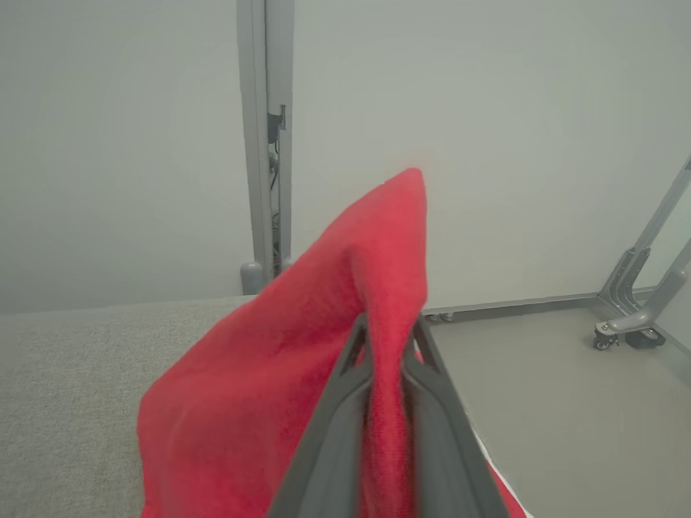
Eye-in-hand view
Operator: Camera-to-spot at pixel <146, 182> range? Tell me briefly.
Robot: 563 mm or so.
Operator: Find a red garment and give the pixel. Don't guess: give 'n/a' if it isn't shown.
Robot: <262, 411>
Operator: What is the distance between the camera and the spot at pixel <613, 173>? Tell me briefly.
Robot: 724 mm, roughly.
